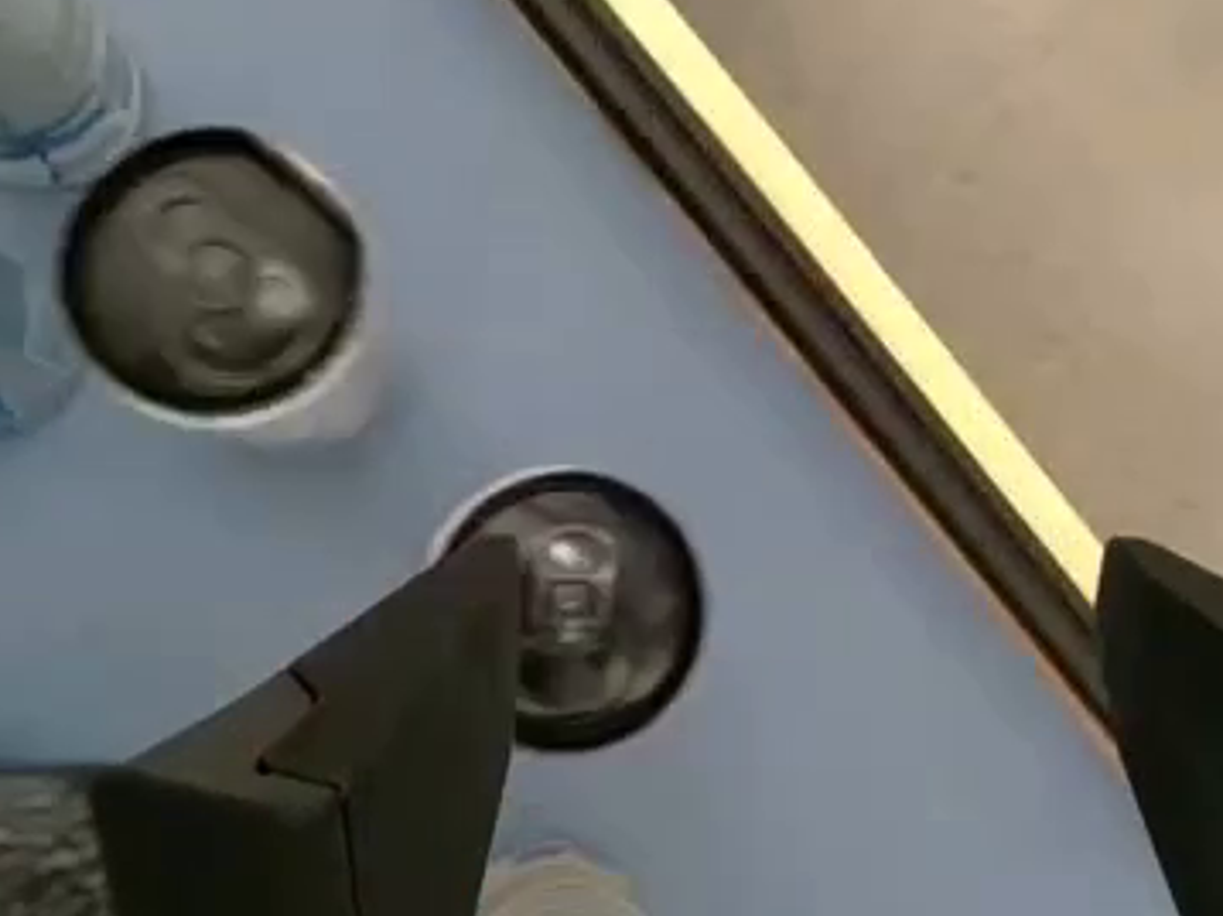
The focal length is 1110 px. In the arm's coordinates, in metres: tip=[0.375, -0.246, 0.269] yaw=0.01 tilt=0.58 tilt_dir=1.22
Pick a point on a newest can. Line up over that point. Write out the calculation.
Newest can: pixel (216, 288)
Going straight down, the gripper lands at: (644, 593)
Error right in the picture ~ -0.085 m
Error up in the picture ~ 0.059 m
Picture right, in the arm's axes = (cos(yaw), sin(yaw)) = (cos(0.01), sin(0.01)) = (1.000, 0.010)
Picture up, in the arm's axes = (-sin(yaw), cos(yaw)) = (-0.010, 1.000)
Move = error right * picture right + error up * picture up = -0.085 * (1.000, 0.010) + 0.059 * (-0.010, 1.000) = (-0.086, 0.058) m
Target = tip + move = (0.375, -0.246) + (-0.086, 0.058) = (0.289, -0.188) m
Distance to move = sqrt((-0.086)**2 + 0.058**2) = 0.104 m
Lined up to begin with (within 0.02 m)? 0.104 >= 0.02, so no
